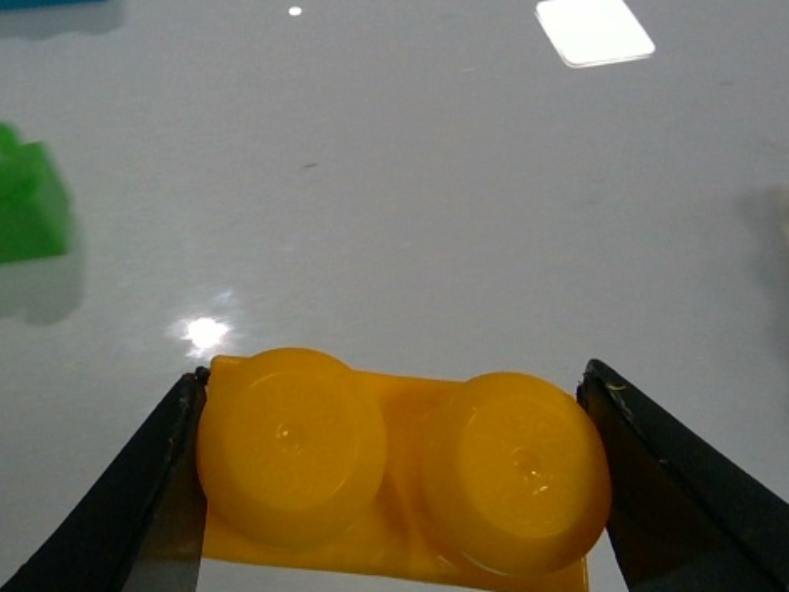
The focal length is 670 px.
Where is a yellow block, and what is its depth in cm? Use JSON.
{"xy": [336, 467], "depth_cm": 8.4}
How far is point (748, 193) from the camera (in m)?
0.300
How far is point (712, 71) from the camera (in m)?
0.347
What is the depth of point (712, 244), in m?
0.284
